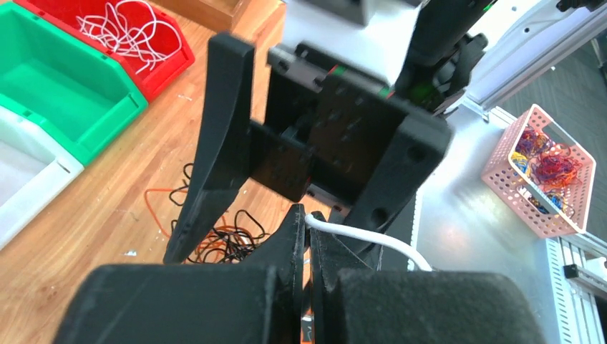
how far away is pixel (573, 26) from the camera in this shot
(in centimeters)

62.5 centimeters

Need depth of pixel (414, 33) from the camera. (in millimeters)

177 millimeters

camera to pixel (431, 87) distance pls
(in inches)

9.4 inches

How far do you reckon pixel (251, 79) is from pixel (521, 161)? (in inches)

28.0 inches

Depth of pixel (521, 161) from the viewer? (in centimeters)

66.5 centimeters

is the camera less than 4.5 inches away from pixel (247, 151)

No

